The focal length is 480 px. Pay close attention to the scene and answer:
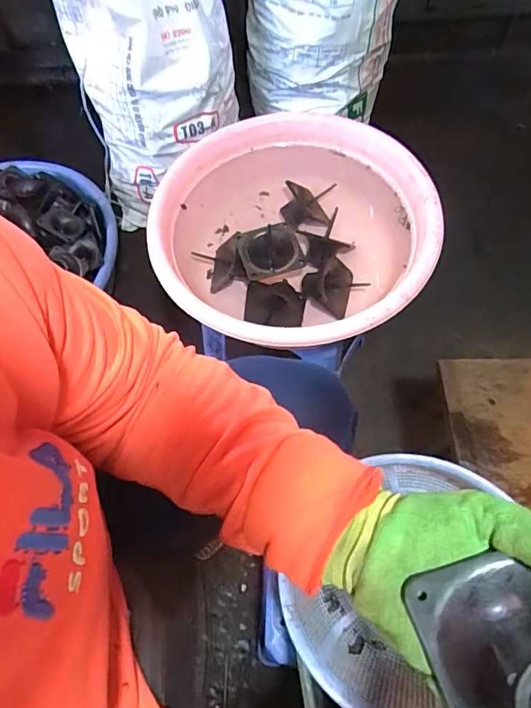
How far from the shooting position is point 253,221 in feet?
2.722

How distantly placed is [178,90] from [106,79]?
20.6 cm

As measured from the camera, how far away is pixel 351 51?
1.255 meters

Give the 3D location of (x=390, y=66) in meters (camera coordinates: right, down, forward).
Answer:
(0.487, -1.128, 1.855)

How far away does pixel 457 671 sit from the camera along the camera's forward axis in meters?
0.249

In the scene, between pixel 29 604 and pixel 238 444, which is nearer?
pixel 29 604

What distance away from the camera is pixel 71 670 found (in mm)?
214

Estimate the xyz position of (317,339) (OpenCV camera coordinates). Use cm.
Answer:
(6.8, -2.0, 62.8)

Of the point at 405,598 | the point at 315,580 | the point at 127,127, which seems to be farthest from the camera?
the point at 127,127

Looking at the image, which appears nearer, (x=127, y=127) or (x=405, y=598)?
(x=405, y=598)

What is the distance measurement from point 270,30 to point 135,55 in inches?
15.08

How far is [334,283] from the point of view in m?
0.751

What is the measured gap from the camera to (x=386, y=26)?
4.161 ft

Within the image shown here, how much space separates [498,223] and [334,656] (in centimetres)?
135.0

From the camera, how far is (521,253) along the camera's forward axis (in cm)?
148.8

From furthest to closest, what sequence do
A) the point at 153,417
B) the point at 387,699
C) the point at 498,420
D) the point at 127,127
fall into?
1. the point at 127,127
2. the point at 498,420
3. the point at 387,699
4. the point at 153,417

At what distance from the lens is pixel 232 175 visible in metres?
0.844

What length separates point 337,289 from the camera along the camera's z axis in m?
0.757

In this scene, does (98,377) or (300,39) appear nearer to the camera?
(98,377)

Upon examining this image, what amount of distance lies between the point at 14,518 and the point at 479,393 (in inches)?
26.65

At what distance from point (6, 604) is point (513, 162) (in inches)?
68.61

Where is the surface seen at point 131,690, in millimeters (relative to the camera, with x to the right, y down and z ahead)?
(-87, 217, 312)

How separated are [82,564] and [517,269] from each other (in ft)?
4.855
